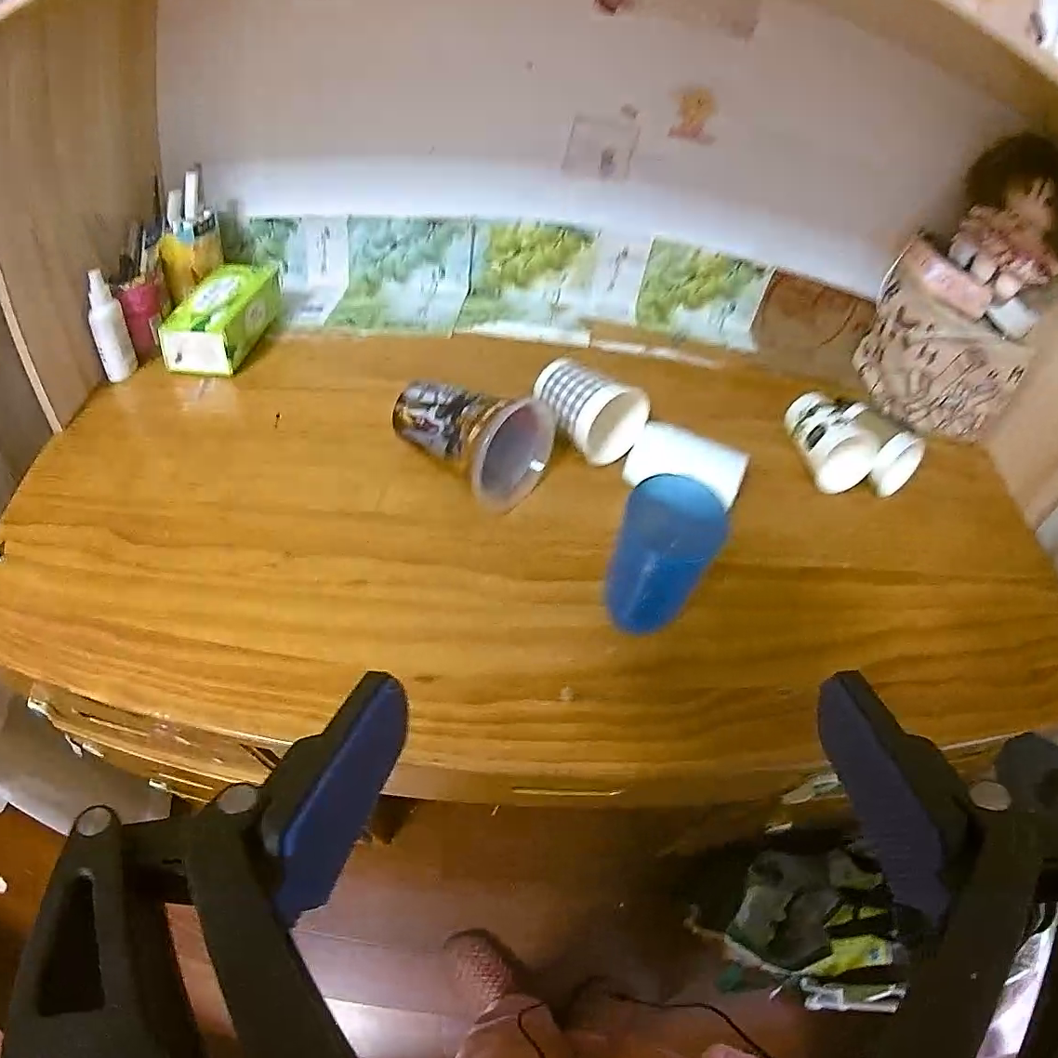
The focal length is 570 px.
would the blue cup at pixel (x=675, y=528) be more than 7.9 cm across
Answer in JSON.

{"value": false}

Which one is more distant from the lens: the green box at pixel (x=215, y=327) or the blue cup at pixel (x=675, y=528)? Answer in JSON.

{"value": "green box"}

